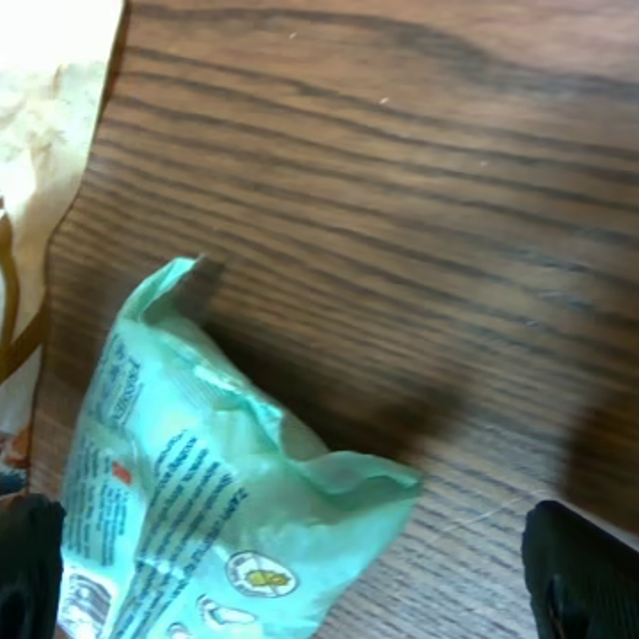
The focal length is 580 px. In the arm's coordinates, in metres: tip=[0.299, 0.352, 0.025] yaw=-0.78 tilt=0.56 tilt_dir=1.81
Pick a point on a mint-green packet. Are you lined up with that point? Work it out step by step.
Mint-green packet: pixel (229, 520)
Going straight down, the gripper lands at: (309, 524)
Offset right in the picture: about -0.014 m
Offset up in the picture: about -0.001 m
Picture right, in the arm's axes = (cos(yaw), sin(yaw)) = (cos(-0.78), sin(-0.78)) = (0.711, -0.703)
Picture up, in the arm's axes = (-sin(yaw), cos(yaw)) = (0.703, 0.711)
Move = offset right * picture right + offset up * picture up = -0.014 * (0.711, -0.703) + (-0.001) * (0.703, 0.711) = (-0.011, 0.009) m
Target = tip + move = (0.299, 0.352) + (-0.011, 0.009) = (0.288, 0.361) m
Length of the move = sqrt((-0.011)^2 + 0.009^2) = 0.014 m
Lined up (within 0.02 m)? 0.014 < 0.02, so yes
